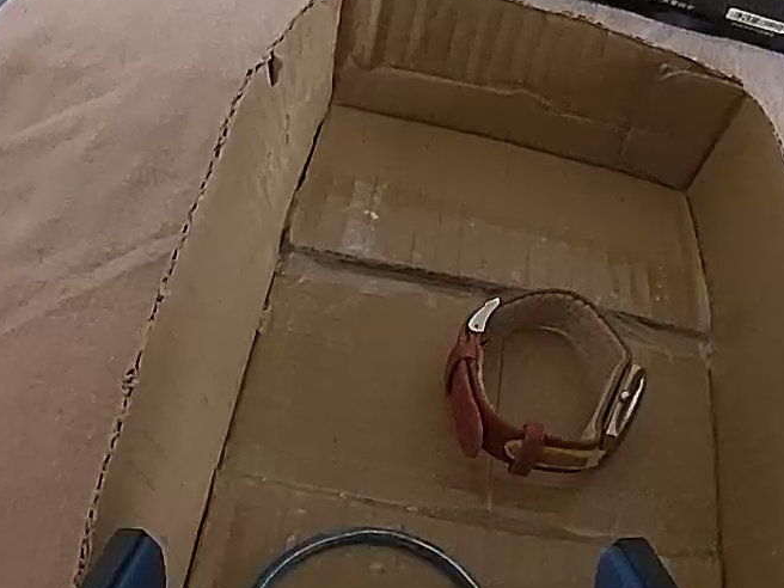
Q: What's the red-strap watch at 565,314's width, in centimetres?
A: about 5.9 centimetres
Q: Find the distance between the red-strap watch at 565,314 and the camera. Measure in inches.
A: about 9.1 inches
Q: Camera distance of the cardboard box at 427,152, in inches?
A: about 10.8 inches
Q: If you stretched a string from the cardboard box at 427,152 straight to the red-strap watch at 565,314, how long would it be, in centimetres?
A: about 8.7 centimetres
